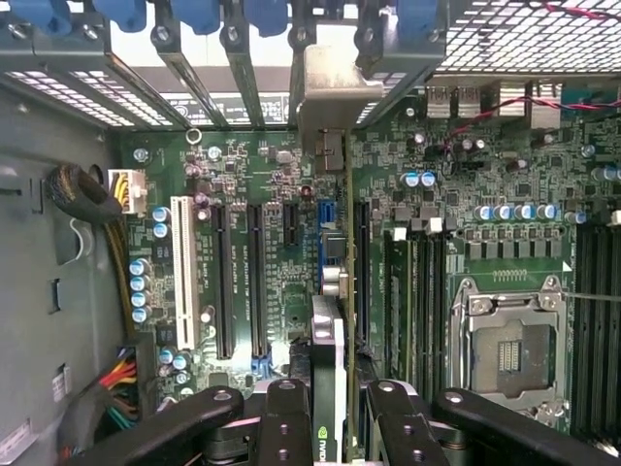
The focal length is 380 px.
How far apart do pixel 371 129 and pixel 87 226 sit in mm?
161

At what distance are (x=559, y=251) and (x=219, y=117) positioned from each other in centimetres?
21.5

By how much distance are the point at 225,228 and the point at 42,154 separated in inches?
3.68

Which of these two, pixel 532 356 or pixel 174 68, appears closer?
pixel 174 68

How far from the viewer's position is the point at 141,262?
214mm

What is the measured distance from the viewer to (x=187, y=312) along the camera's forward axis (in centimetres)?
21.2

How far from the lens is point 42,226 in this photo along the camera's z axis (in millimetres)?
157

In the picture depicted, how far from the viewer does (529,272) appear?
0.238 m

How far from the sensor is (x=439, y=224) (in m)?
0.213

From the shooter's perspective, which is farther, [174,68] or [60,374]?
[60,374]

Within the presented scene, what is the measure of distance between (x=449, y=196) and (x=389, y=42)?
0.134 metres

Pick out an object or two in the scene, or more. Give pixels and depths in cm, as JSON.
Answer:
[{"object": "green motherboard", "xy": [261, 252], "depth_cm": 22.6}, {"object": "gpu", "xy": [328, 387], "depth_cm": 12.8}]

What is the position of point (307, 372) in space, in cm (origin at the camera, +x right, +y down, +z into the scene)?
(-0.1, 4.5, 12.8)

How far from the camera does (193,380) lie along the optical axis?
22.8 cm

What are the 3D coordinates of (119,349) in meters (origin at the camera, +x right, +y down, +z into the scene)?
(-0.101, 0.059, 0.202)

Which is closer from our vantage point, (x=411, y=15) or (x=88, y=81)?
(x=411, y=15)

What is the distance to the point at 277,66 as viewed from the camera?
0.132 metres

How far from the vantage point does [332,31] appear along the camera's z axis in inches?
4.58
